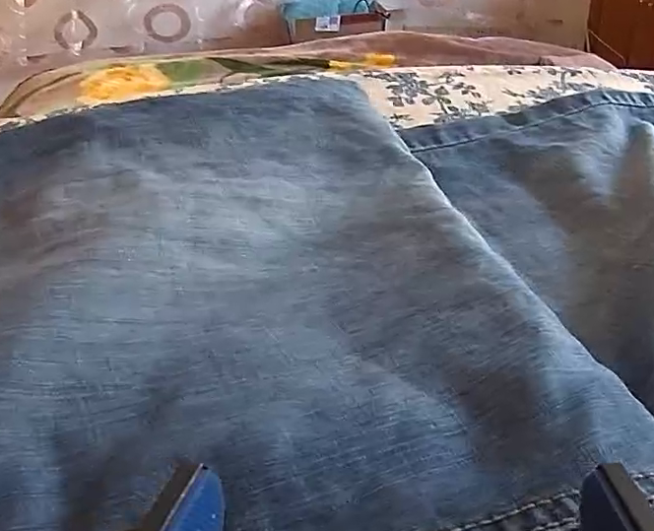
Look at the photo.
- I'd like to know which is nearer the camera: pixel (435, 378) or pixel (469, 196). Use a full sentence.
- Between pixel (435, 378) and pixel (469, 196), the one more in the foreground is pixel (435, 378).
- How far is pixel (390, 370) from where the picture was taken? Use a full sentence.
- The depth of pixel (390, 370) is 165 mm.
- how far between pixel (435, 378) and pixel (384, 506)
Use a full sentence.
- Going straight from pixel (435, 378) to pixel (384, 506) covers 45 mm.
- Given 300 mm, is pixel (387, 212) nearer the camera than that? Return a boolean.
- True
